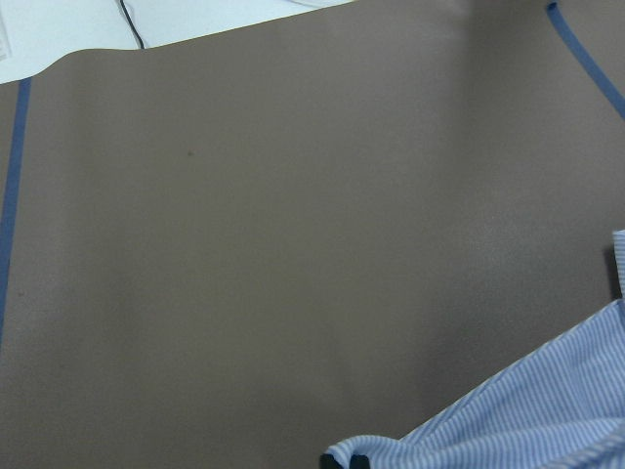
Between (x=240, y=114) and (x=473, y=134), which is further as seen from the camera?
(x=240, y=114)

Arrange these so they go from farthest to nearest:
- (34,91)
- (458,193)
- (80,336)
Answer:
1. (34,91)
2. (458,193)
3. (80,336)

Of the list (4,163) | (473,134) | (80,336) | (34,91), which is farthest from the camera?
(34,91)

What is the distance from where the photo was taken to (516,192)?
0.872ft

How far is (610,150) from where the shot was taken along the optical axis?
0.899ft

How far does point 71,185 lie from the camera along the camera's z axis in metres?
0.298

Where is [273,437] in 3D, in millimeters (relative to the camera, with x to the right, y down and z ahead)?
(-18, 94, 213)

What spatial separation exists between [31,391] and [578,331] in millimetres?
278

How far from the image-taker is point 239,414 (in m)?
0.220

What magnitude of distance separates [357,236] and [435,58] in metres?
0.156

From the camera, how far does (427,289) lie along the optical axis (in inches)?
9.53

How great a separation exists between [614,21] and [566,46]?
0.150ft

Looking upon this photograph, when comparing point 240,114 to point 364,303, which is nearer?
point 364,303

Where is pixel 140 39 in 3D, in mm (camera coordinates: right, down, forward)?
(-203, -232, 531)

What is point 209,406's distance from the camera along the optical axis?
0.223 m

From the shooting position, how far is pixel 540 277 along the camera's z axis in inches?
9.44

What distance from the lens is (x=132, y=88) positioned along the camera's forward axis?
337 mm

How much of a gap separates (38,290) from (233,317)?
0.119 metres

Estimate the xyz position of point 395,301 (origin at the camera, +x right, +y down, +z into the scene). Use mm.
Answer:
(43, 34, 240)

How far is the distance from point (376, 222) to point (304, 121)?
0.092 m

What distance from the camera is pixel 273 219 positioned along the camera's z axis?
0.272 m

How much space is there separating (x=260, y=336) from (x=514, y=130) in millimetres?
202

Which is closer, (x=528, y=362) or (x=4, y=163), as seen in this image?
(x=528, y=362)
